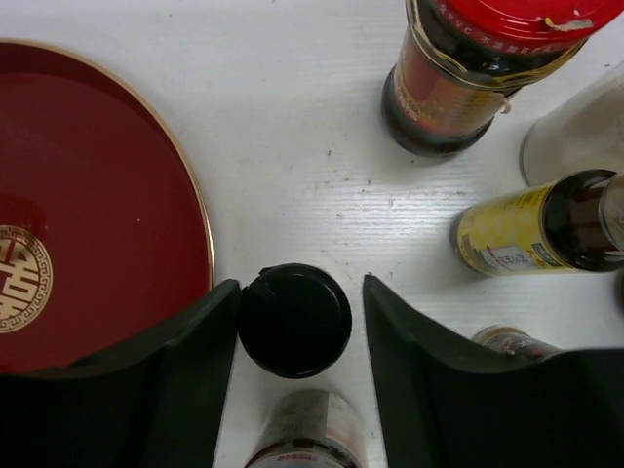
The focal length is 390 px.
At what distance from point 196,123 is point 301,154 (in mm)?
73

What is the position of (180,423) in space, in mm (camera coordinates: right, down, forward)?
(-29, 41, 83)

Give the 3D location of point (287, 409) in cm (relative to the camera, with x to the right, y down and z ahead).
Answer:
(-1.4, 9.3, 20.7)

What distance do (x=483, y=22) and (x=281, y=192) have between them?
0.510 feet

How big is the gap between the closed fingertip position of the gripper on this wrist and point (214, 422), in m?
0.057

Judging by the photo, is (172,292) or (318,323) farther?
(172,292)

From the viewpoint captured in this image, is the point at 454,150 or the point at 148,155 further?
the point at 148,155

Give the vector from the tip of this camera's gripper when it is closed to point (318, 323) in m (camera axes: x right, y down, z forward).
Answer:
(0.007, 0.010, -0.017)

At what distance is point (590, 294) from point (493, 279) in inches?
2.28

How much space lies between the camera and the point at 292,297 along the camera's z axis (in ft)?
0.436

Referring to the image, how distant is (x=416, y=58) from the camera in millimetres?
151

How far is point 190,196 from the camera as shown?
238mm

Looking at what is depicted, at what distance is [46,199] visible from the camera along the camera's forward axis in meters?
0.252

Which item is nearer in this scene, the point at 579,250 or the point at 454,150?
the point at 579,250

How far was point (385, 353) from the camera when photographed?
4.09 inches

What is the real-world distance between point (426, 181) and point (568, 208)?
0.116 m

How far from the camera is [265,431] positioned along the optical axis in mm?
191

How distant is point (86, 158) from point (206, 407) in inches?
8.56

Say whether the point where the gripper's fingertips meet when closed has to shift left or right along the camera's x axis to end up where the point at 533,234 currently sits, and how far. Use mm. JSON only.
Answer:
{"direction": "right", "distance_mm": 88}

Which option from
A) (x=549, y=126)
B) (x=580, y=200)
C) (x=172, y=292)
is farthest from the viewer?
(x=172, y=292)

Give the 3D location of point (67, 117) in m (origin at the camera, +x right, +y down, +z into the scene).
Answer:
(-0.165, -0.081, 0.255)

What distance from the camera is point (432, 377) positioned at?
6.3cm

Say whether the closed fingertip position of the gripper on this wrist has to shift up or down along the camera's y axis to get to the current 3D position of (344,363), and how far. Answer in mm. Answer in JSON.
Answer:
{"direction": "down", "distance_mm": 58}

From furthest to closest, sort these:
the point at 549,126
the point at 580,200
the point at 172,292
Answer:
the point at 172,292 > the point at 549,126 > the point at 580,200

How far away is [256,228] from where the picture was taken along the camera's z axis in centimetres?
24.4

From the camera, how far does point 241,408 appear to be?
23.6 cm

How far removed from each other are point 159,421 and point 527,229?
139mm
